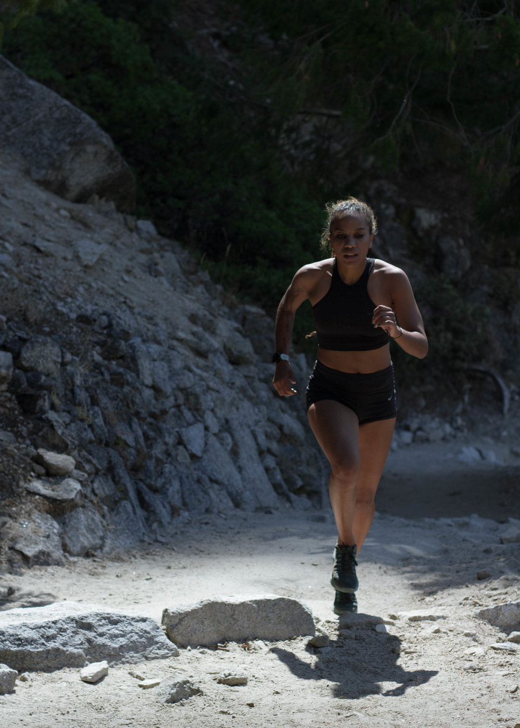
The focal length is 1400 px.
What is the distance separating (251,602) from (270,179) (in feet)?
46.9

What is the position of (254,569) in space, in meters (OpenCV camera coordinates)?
(-0.03, 1.24, 8.44)

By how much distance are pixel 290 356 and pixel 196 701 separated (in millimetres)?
13342

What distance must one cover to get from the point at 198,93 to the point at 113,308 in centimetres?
662

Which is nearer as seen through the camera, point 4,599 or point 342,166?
point 4,599

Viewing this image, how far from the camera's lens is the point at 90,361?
37.5 ft

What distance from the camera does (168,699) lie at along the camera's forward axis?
15.0ft

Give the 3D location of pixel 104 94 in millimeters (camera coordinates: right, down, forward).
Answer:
(-2193, -3789, 19672)

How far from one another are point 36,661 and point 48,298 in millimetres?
7692

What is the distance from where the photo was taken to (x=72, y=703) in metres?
4.48

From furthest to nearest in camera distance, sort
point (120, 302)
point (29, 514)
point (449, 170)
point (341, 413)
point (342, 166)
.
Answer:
point (449, 170) → point (342, 166) → point (120, 302) → point (29, 514) → point (341, 413)

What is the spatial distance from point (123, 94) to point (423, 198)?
1188cm

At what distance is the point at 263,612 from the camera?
5852 millimetres

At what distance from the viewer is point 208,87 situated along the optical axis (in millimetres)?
19266

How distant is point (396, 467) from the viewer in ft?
68.1

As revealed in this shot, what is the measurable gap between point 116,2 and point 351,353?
18479mm

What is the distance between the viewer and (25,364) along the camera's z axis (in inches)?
406

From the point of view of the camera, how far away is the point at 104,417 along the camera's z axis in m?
10.8

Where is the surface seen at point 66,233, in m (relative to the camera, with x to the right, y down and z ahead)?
(-2.09, -1.41, 15.07)

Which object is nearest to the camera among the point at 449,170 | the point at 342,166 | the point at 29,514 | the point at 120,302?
the point at 29,514

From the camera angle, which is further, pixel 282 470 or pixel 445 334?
pixel 445 334

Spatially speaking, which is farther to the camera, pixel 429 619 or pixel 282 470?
pixel 282 470

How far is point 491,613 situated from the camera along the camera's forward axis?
607 cm
